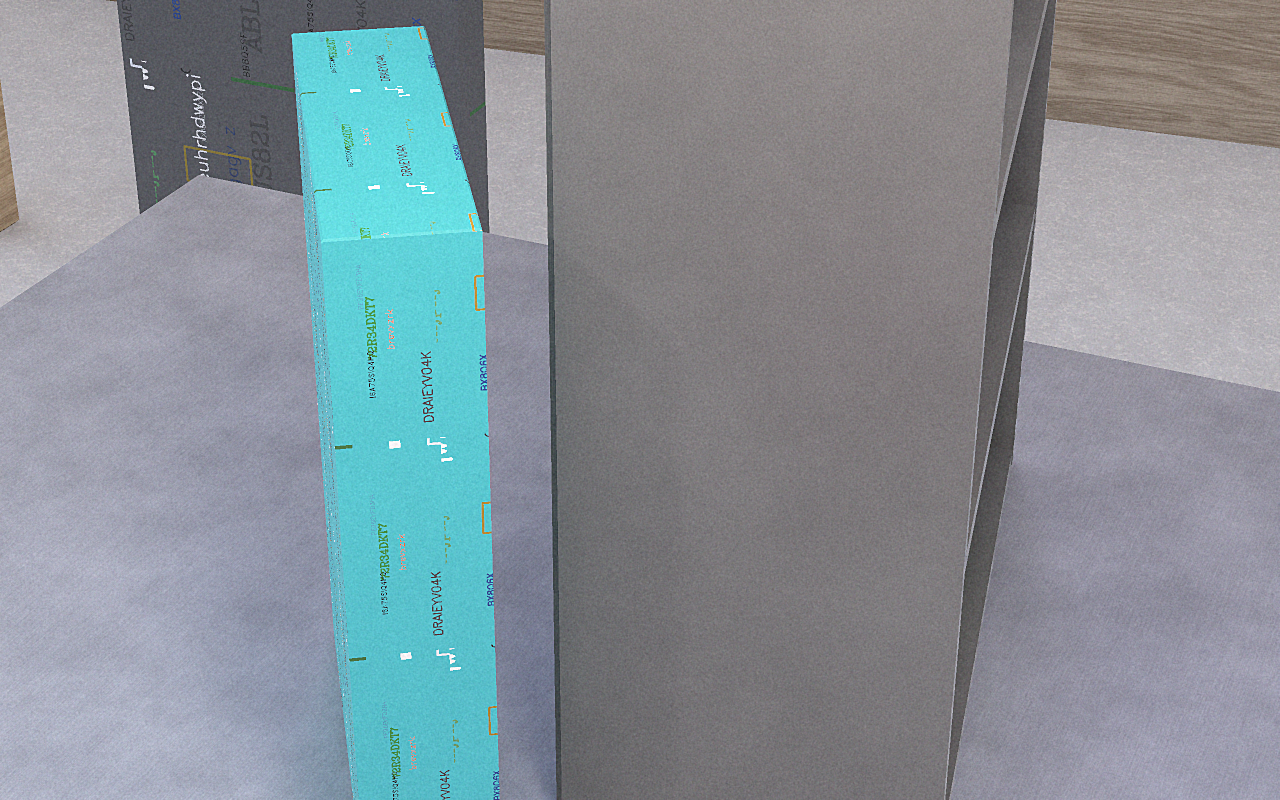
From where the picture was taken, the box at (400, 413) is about 831 millimetres away.
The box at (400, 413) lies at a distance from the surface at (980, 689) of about 361 millimetres.
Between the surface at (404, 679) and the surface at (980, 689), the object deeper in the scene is the surface at (980, 689).
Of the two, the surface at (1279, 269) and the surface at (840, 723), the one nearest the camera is the surface at (840, 723).
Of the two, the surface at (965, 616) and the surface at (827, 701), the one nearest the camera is the surface at (827, 701).
